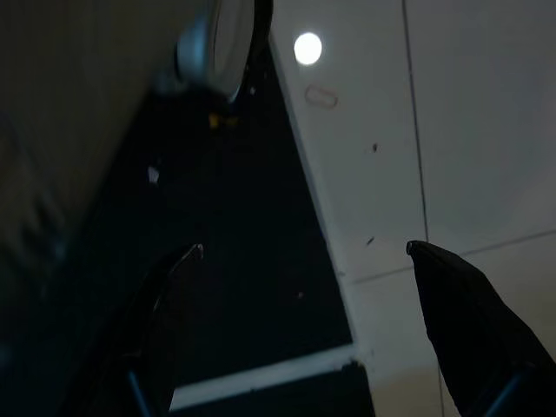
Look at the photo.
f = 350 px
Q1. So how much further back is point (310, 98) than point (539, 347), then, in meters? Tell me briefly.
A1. Roughly 0.484 m.

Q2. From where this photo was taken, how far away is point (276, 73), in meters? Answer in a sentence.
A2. The depth is 0.525 m.

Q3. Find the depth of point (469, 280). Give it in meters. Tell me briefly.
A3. About 0.084 m.

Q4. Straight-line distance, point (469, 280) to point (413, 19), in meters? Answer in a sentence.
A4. The distance is about 0.576 m.

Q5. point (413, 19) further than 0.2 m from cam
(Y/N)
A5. Y

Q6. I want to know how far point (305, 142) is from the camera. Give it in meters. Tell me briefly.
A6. Roughly 0.568 m from the viewpoint.

